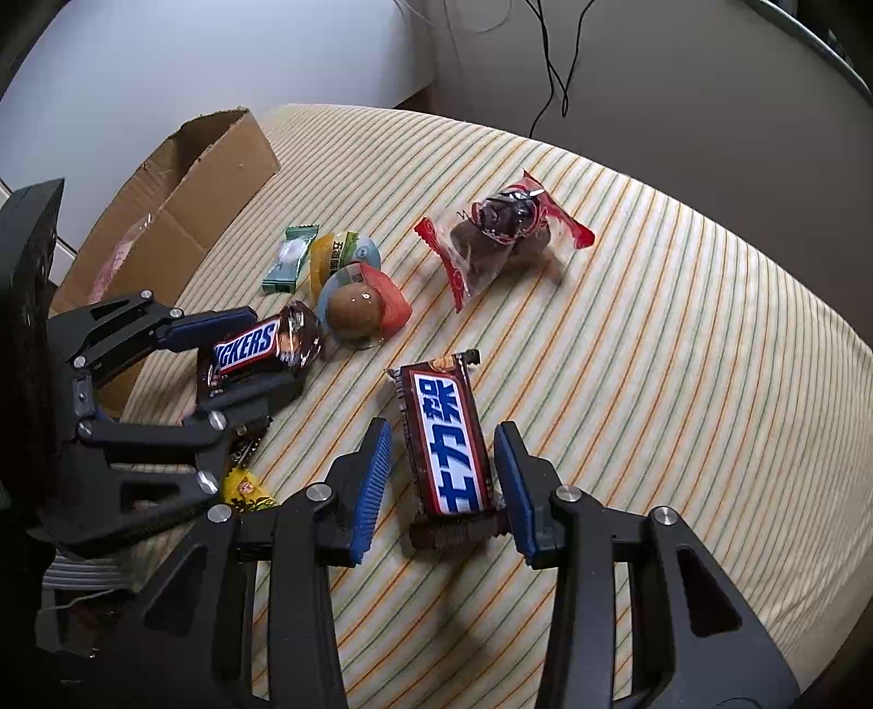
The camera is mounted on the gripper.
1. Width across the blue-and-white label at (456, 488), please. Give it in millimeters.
17 mm
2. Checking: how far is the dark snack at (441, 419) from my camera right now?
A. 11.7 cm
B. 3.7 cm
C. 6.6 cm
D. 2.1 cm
A
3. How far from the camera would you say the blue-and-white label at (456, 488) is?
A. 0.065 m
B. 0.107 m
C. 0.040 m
B
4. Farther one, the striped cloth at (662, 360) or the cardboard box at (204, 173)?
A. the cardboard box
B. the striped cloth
A
